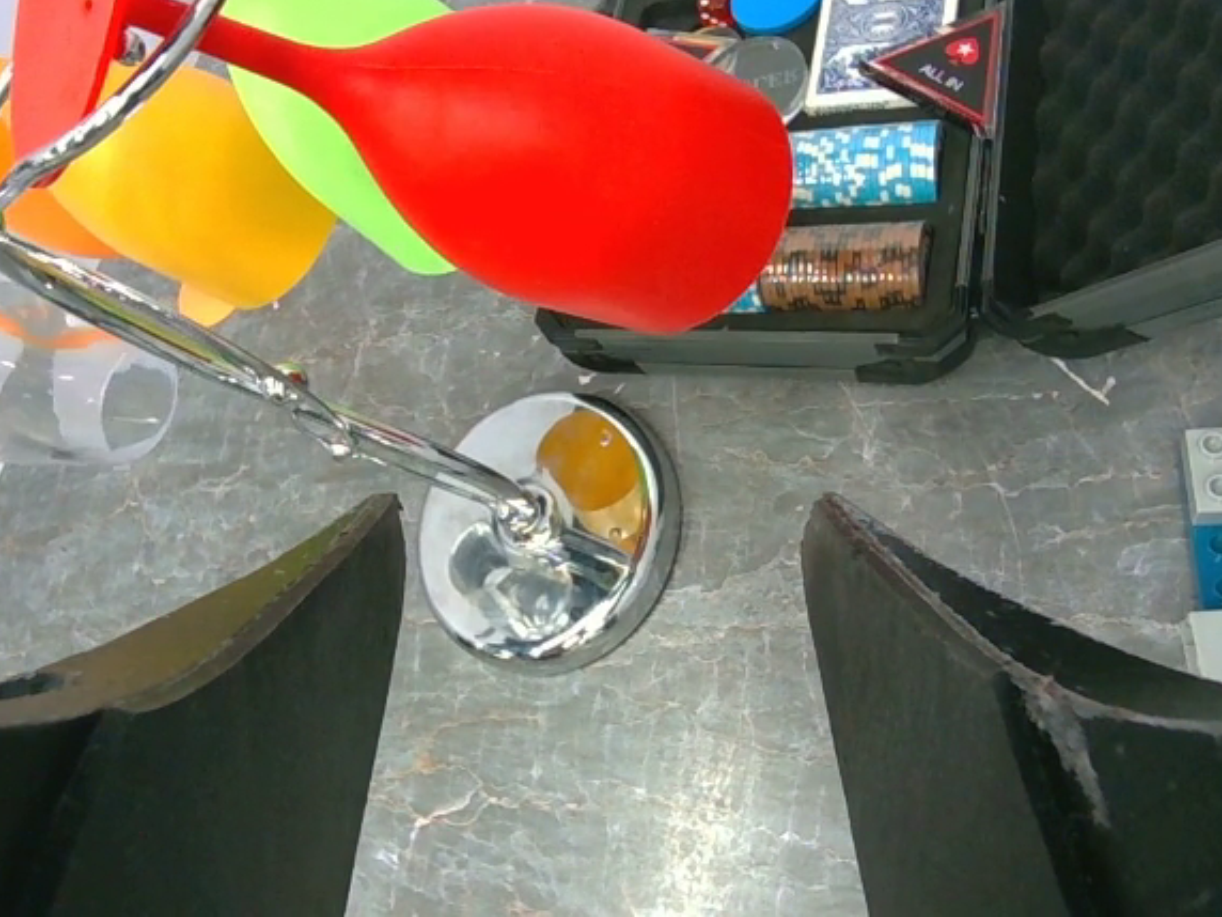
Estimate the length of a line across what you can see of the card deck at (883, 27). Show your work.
Real size ~ 5.6 cm
Edges: (818, 17), (930, 35)
Apparent size = sqrt((930 - 818)**2 + (35 - 17)**2) = 113 px
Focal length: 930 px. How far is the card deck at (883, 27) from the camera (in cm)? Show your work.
Distance from the camera = focal length * real size / apparent size = 930 * 5.6 / 113 = 46.1 cm
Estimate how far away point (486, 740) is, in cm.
45.3
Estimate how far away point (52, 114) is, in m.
0.162
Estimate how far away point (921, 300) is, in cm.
38.4
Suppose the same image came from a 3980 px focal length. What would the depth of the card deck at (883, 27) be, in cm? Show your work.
Distance from the camera = focal length * real size / apparent size = 3980 * 5.6 / 113 = 197.2 cm
